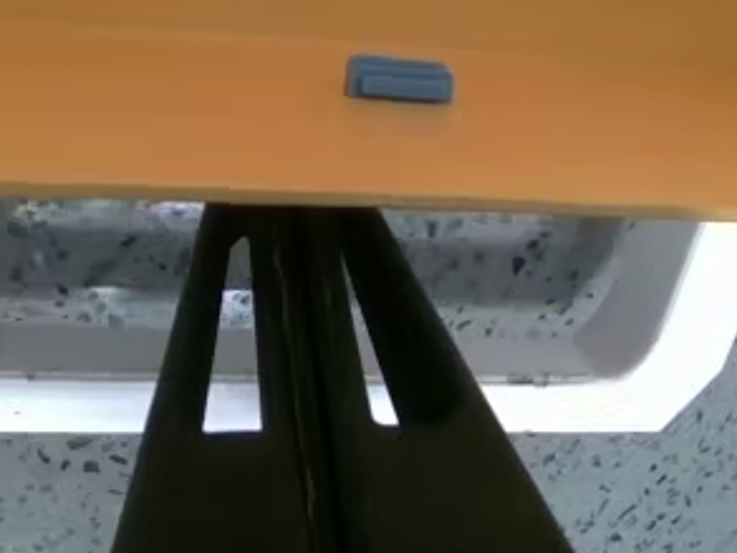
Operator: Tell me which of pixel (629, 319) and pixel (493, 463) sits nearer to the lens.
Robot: Going with pixel (493, 463).
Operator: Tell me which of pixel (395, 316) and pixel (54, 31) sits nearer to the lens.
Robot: Going with pixel (395, 316).
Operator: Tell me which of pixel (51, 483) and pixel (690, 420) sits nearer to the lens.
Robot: Going with pixel (51, 483).
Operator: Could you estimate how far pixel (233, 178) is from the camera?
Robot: Looks like 0.084 meters.
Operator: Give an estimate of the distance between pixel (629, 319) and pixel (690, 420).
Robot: 0.061 meters or so.
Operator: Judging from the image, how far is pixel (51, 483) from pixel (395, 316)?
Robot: Approximately 0.109 meters.
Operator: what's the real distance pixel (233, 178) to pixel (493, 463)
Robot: It's about 0.037 meters.
